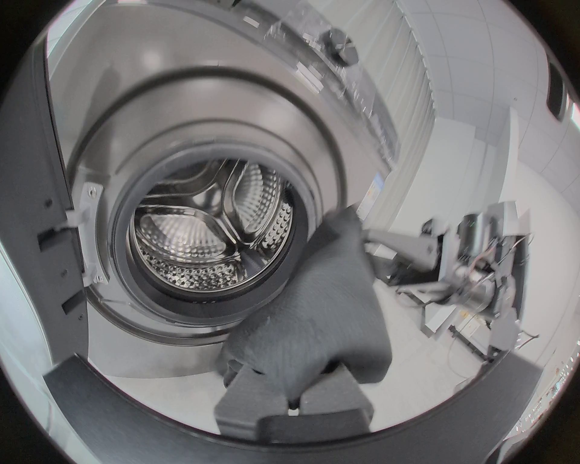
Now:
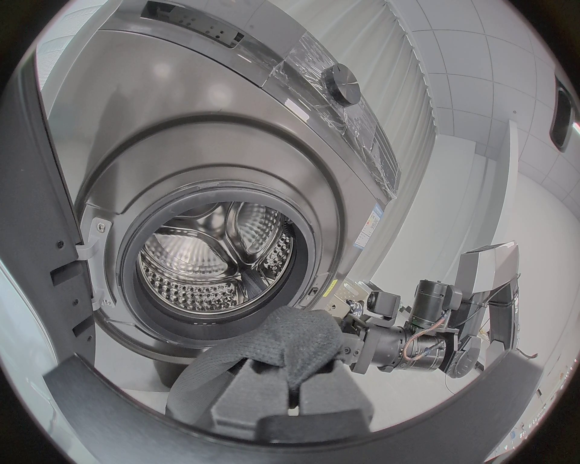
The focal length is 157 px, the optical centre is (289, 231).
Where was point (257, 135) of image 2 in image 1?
[255, 91]
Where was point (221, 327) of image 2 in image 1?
[221, 305]
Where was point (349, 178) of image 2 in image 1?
[349, 143]
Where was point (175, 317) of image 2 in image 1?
[173, 295]
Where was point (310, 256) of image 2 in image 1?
[310, 224]
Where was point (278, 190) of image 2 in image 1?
[277, 149]
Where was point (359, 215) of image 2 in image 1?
[359, 184]
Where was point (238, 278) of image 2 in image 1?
[237, 259]
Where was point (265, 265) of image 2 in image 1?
[264, 244]
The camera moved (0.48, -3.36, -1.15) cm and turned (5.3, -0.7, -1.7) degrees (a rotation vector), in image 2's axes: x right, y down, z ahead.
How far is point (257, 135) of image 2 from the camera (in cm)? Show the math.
In image 1: (255, 91)
Lens distortion: too large to triangulate
Estimated depth ≈ 16.4 cm
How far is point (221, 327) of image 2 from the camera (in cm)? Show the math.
In image 1: (221, 305)
Lens distortion: too large to triangulate
Estimated depth ≈ 30.1 cm
